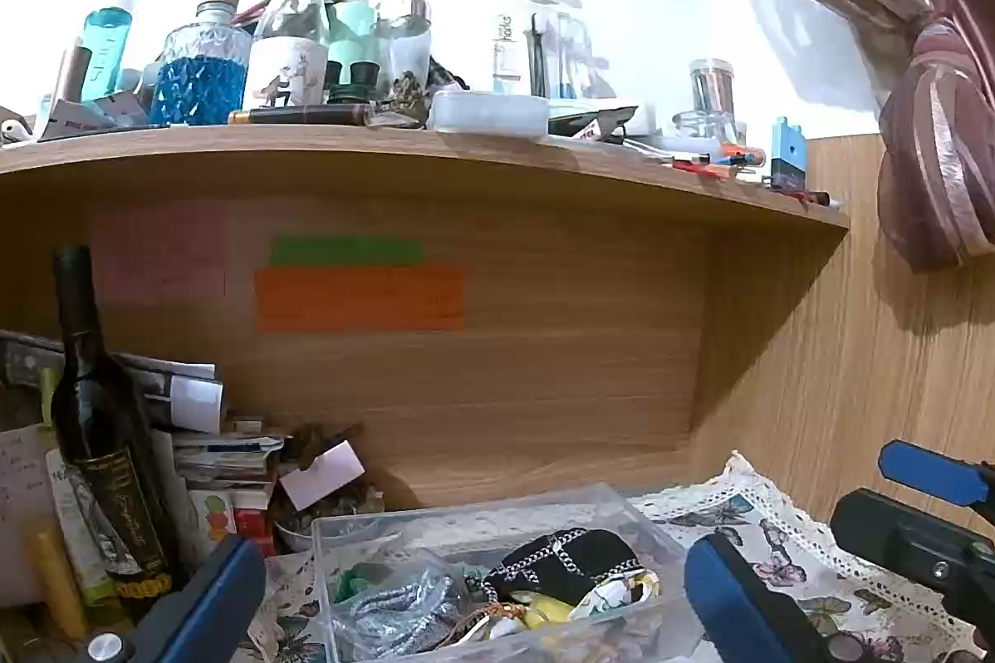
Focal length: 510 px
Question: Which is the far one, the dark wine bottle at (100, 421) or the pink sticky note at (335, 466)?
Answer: the pink sticky note

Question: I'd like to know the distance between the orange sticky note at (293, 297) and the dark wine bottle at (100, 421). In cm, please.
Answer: about 23.5 centimeters

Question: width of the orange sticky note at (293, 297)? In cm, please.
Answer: about 6.3 centimeters

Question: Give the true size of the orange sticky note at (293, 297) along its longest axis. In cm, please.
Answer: about 20.5 centimeters

